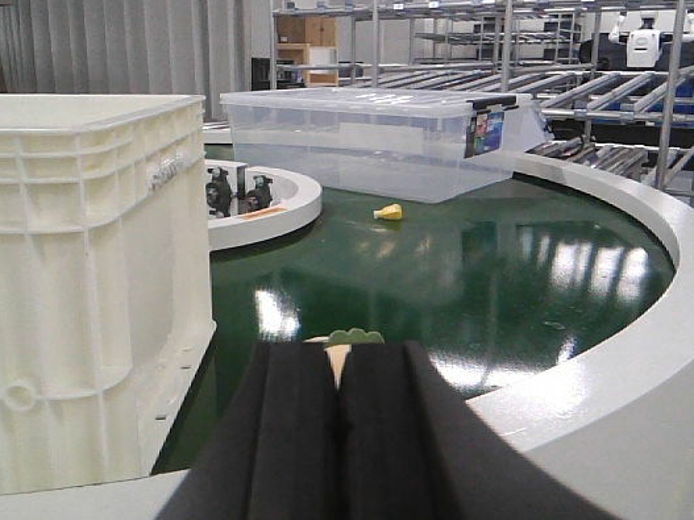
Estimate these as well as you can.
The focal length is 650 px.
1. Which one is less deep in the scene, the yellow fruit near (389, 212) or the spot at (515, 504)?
the spot at (515, 504)
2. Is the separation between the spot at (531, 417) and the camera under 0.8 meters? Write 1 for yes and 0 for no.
1
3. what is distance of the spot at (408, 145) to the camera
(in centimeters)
about 117.4 centimeters
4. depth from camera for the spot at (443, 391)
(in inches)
about 4.0 inches
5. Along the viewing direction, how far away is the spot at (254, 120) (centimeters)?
about 143.7 centimeters
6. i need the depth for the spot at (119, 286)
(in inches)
about 13.9 inches
